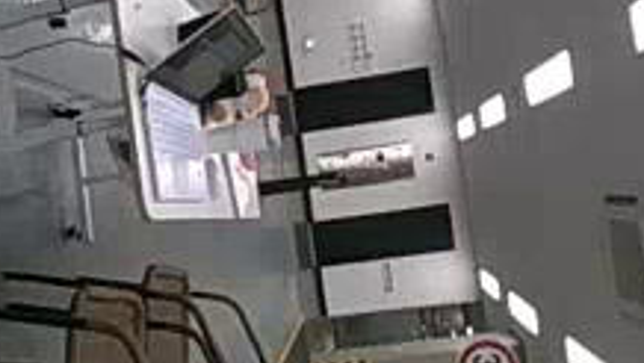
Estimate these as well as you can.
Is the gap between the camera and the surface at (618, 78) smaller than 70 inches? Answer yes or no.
No
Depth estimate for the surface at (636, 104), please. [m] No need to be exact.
3.88 meters
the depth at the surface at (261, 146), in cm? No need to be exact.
172 centimeters
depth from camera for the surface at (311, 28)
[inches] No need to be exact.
341 inches
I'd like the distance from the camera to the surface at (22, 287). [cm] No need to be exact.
196 centimeters
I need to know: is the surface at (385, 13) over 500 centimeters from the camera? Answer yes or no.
Yes
